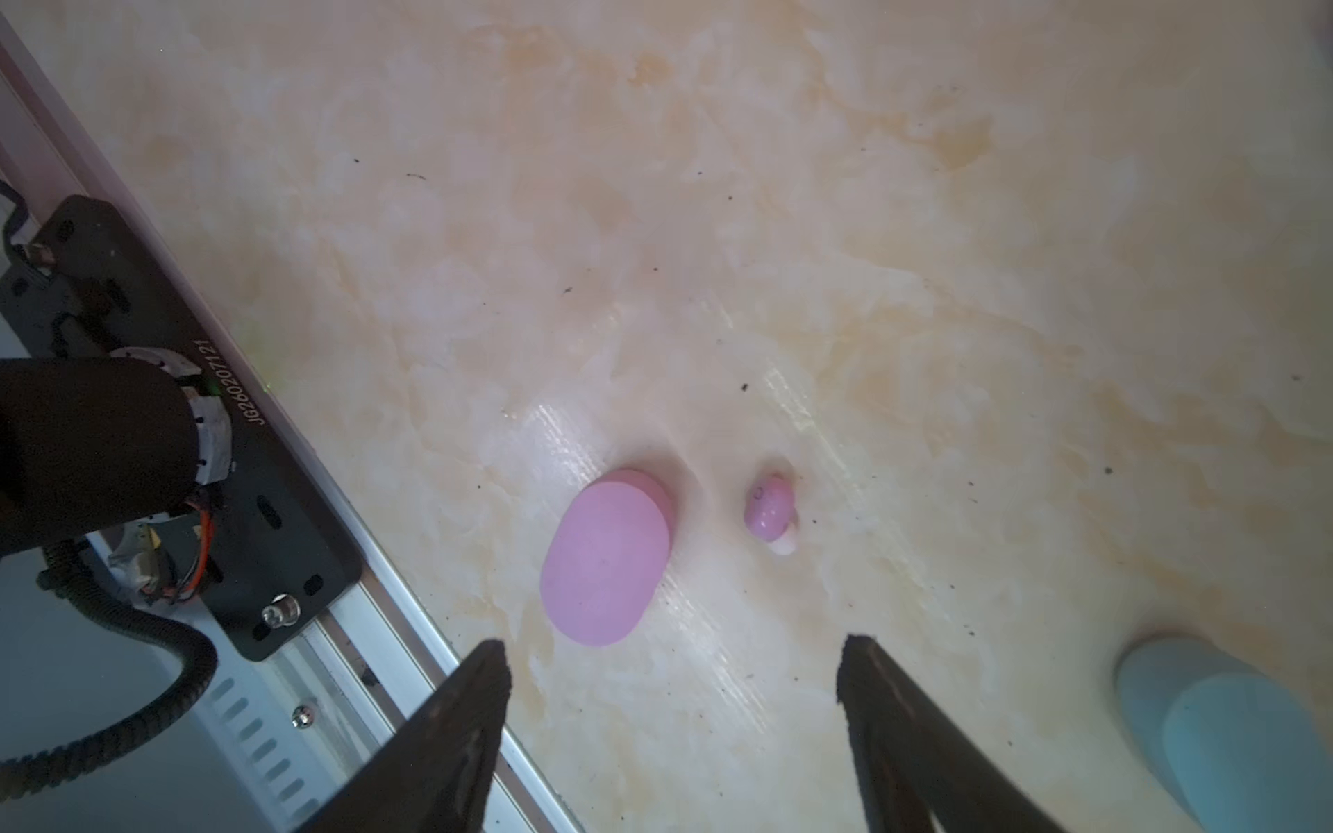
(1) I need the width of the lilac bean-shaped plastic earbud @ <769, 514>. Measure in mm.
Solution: 18 mm
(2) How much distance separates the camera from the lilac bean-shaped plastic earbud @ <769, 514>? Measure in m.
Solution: 0.168 m
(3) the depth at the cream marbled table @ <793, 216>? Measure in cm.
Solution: 17.1 cm
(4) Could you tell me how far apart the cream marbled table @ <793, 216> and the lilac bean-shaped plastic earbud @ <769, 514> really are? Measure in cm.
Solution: 10.2 cm
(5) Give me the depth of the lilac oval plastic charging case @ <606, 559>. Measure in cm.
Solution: 16.5 cm
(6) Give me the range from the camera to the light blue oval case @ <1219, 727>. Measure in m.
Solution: 0.144 m
